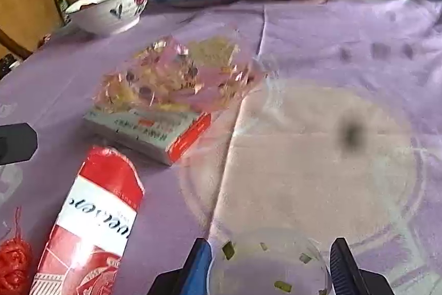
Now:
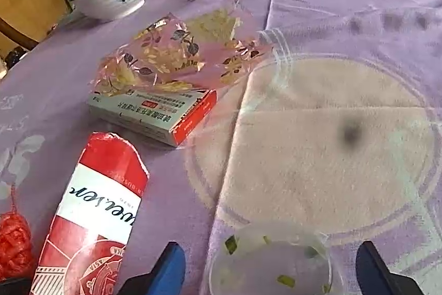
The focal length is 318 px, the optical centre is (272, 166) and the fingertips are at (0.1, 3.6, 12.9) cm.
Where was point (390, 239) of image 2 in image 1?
[374, 257]
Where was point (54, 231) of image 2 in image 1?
[53, 240]
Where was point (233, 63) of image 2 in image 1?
[229, 87]
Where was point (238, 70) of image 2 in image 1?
[233, 94]
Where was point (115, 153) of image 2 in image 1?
[113, 168]
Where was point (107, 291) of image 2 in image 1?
out of view
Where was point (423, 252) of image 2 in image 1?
[405, 268]
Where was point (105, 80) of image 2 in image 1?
[106, 97]
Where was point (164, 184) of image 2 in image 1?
[159, 200]
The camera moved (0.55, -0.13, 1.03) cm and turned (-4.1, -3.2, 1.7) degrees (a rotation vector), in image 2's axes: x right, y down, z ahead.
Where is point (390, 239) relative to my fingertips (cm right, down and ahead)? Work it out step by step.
In image 1: (374, 257)
Lens distortion: too large to triangulate
Depth by eye ≈ 13.6 cm
Right of the camera ≈ 5.4 cm
Down from the camera ≈ 3.4 cm
From the fingertips = (right, down, depth) - fingertips = (5.4, 3.4, 13.6) - (0.1, 3.6, 12.9) = (5.3, -0.2, 0.7) cm
Would the fingertips close on that exact spot? no
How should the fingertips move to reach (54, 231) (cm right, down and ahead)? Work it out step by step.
In image 1: (53, 240)
Lens distortion: noticeable, but triangulation still works here
Corrected for the turn = (53, 240) rotated by (4.1, 3.2, -1.7) degrees = (83, 220)
Disparity in x = 83 - 54 = 29 px
Pixels from centre = 83 - 272 = -189 px
Depth = (focal length * move right - pixels from centre * move ahead) / disparity = (318 * 0.55 - (-189) * 1.03) / 29 = (174.9 - (-194.67)) / 29 = 369.57 / 29 = 12.7 cm
Right of the camera ≈ -10.7 cm
Down from the camera ≈ 3.2 cm
From the fingertips = (right, down, depth) - fingertips = (-10.7, 3.2, 12.7) - (0.1, 3.6, 12.9) = (-10.8, -0.4, -0.2) cm
Would the fingertips close on that exact spot? no
